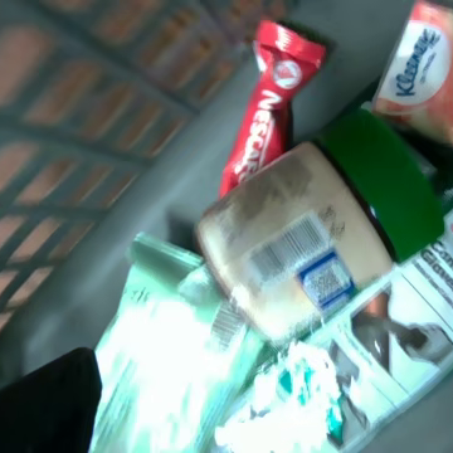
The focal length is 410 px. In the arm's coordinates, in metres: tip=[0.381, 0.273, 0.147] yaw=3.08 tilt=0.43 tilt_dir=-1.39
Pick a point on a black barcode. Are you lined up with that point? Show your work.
Black barcode: pixel (290, 251)
Going straight down, the gripper lands at: (298, 312)
Error right in the picture ≈ -0.003 m
Error up in the picture ≈ 0.023 m
Picture right, in the arm's axes = (cos(yaw), sin(yaw)) = (cos(3.08), sin(3.08)) = (-0.998, 0.062)
Picture up, in the arm's axes = (-sin(yaw), cos(yaw)) = (-0.062, -0.998)
Move = error right · picture right + error up · picture up = -0.003 · (-0.998, 0.062) + 0.023 · (-0.062, -0.998) = (0.002, -0.023) m
Target = tip + move = (0.381, 0.273) + (0.002, -0.023) = (0.383, 0.250) m
Length of the move = √(0.002² + (-0.023)²) = 0.023 m
Lined up (within 0.02 m)? 0.023 ≥ 0.02, so no
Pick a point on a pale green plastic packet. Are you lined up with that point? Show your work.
Pale green plastic packet: pixel (178, 347)
Going straight down, the gripper lands at: (298, 312)
Error right in the picture ≈ -0.060 m
Error up in the picture ≈ -0.029 m
Picture right, in the arm's axes = (cos(yaw), sin(yaw)) = (cos(3.08), sin(3.08)) = (-0.998, 0.062)
Picture up, in the arm's axes = (-sin(yaw), cos(yaw)) = (-0.062, -0.998)
Move = error right · picture right + error up · picture up = -0.060 · (-0.998, 0.062) + (-0.029) · (-0.062, -0.998) = (0.062, 0.025) m
Target = tip + move = (0.381, 0.273) + (0.062, 0.025) = (0.443, 0.298) m
Length of the move = √(0.062² + 0.025²) = 0.067 m
Lined up (within 0.02 m)? 0.067 ≥ 0.02, so no
